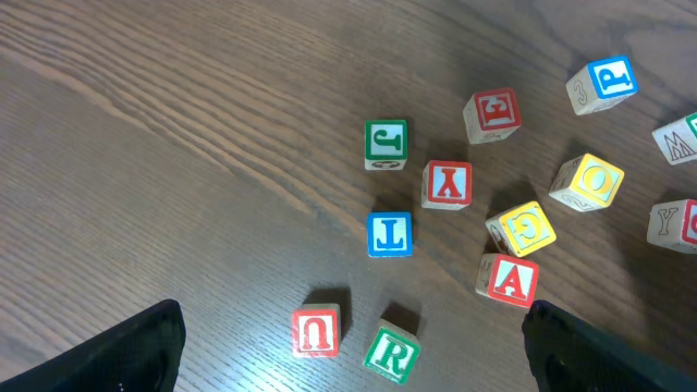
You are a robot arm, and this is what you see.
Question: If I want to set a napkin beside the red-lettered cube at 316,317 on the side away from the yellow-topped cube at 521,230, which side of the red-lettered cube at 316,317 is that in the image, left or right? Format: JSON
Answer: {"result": "left"}

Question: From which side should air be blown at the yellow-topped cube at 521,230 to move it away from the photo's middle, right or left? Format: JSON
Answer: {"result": "left"}

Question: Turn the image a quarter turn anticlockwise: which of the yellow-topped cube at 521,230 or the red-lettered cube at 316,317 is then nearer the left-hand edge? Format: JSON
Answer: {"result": "the yellow-topped cube"}

